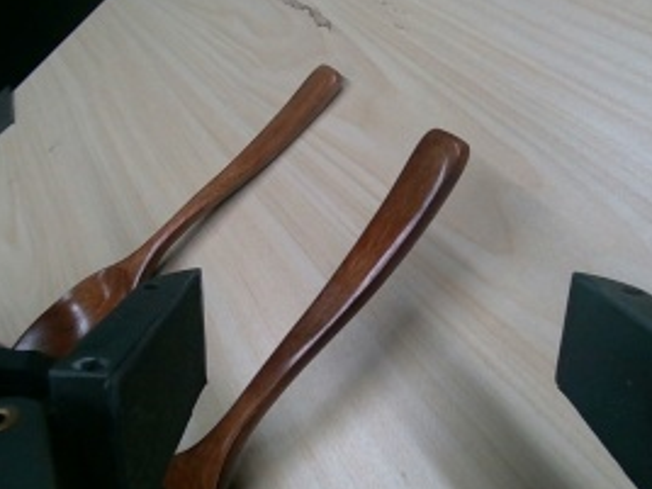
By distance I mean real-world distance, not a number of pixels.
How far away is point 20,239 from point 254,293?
6.56 inches

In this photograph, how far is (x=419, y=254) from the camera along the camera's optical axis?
0.560 ft

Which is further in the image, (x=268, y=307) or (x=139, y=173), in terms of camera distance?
(x=139, y=173)

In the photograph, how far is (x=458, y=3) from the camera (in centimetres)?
21.4

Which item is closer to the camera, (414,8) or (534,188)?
(534,188)

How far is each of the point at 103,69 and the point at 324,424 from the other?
0.271 meters

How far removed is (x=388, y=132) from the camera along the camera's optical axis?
200 millimetres

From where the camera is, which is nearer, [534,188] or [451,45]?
[534,188]

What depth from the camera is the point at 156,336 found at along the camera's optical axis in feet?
0.252

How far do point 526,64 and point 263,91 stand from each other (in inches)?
4.56

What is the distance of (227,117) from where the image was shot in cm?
25.0

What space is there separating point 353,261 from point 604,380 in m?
0.074

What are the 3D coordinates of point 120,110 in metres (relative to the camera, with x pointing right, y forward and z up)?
(-0.115, 0.298, 0.074)

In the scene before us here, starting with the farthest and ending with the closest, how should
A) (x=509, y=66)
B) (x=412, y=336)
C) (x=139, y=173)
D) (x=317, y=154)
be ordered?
(x=139, y=173) → (x=317, y=154) → (x=509, y=66) → (x=412, y=336)

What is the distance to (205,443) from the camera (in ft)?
0.503

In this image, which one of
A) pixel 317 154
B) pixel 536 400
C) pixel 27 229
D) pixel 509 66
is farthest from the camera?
pixel 27 229

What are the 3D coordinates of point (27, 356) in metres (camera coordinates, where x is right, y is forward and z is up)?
(-0.095, 0.168, -0.036)

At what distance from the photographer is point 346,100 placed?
21.8cm

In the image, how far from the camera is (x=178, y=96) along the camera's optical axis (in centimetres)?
27.7

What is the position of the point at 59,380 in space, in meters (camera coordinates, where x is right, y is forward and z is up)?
(-0.033, 0.064, -0.017)

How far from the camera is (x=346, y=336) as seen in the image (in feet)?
0.555

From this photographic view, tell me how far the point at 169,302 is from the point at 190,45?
24.6cm

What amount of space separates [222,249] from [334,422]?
0.285 feet
